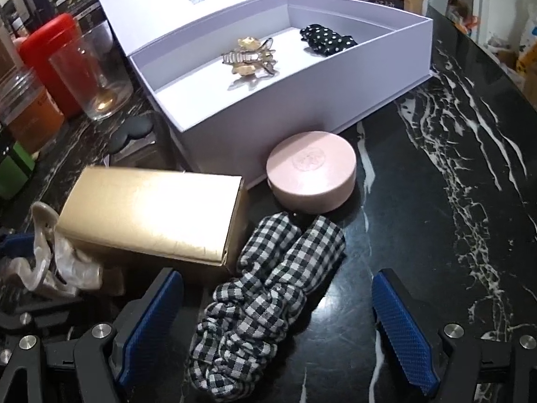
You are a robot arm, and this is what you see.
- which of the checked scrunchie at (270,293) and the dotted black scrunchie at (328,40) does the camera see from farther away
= dotted black scrunchie
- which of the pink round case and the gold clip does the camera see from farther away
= gold clip
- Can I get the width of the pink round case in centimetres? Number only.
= 4.8
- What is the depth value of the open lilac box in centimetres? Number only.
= 15.2
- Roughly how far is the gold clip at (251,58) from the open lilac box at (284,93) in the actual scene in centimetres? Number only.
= 13.1
